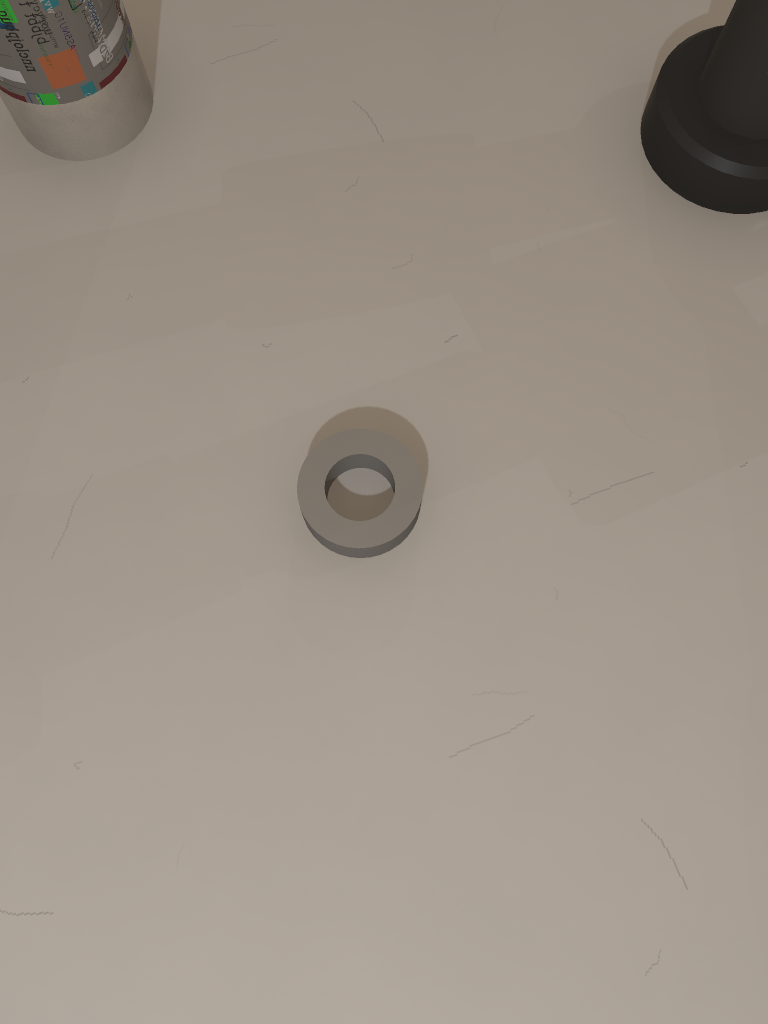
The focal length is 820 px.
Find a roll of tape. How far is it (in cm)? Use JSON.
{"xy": [345, 459], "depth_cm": 37.9}
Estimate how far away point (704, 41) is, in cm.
42.4
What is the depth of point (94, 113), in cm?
41.8
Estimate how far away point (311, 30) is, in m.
0.470
